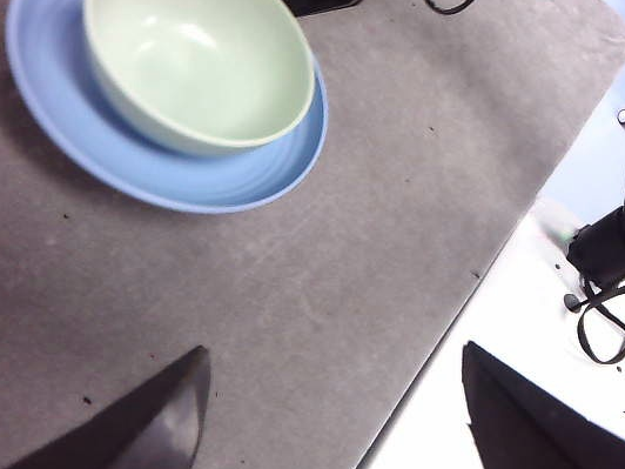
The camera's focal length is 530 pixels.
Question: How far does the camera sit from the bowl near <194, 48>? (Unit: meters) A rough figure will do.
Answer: I'd say 0.45 meters.

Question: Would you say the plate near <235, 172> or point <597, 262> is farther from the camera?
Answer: Point <597, 262> lies farther out.

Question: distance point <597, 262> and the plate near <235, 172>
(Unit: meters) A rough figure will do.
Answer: Around 0.35 meters, point to point.

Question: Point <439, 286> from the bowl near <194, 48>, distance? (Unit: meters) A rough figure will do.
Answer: Approximately 0.29 meters.

